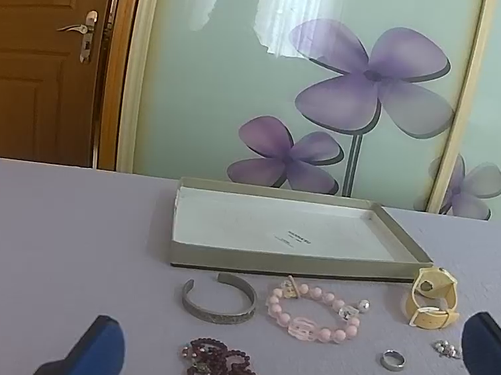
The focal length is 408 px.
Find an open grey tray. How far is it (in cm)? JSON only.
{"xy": [190, 255], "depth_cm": 38.6}
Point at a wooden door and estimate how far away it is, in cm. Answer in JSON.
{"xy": [32, 28], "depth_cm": 113.4}
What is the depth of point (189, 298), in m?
0.35
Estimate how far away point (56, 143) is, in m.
1.31
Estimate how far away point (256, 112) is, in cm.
92.3
